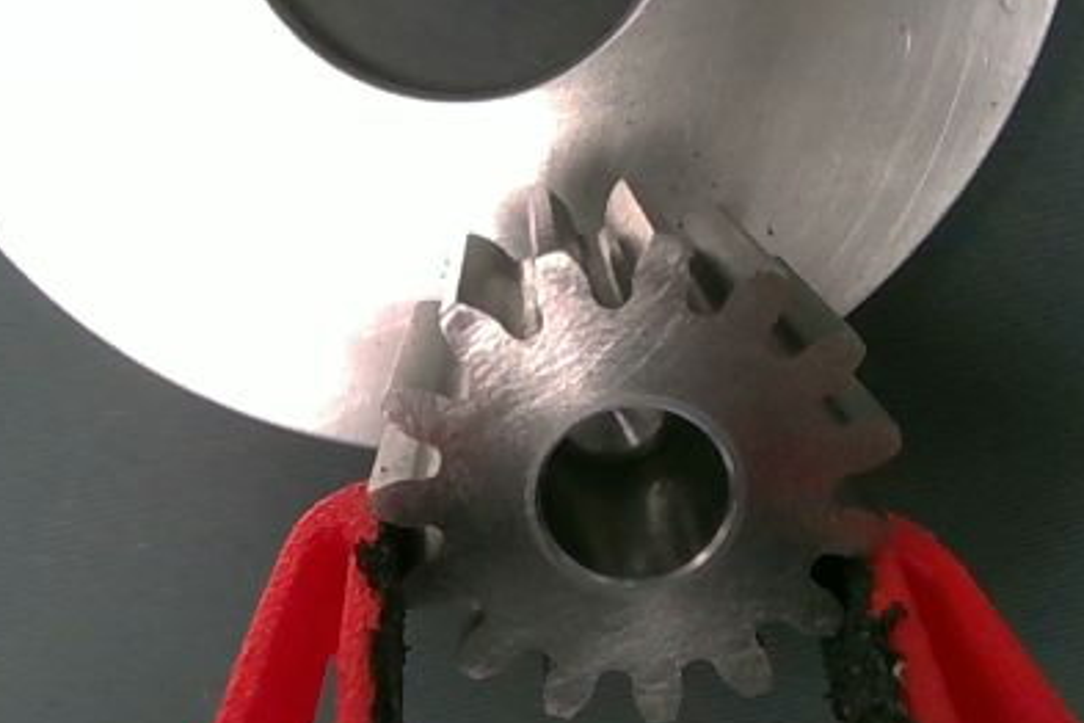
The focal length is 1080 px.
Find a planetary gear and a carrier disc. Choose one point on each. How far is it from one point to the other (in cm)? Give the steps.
Planetary gear: pixel (644, 481), depth ≈ 9.2 cm
Carrier disc: pixel (906, 6), depth ≈ 11.0 cm
Difference across the image ≈ 5.4 cm
Depth difference = 11.0 - 9.2 = 1.8 cm
Total distance = sqrt(difference across the image^2 + depth difference^2) = sqrt(5.4^2 + 1.8^2) = 5.7 cm
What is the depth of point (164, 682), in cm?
14.9
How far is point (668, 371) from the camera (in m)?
0.081
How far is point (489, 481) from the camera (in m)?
0.083
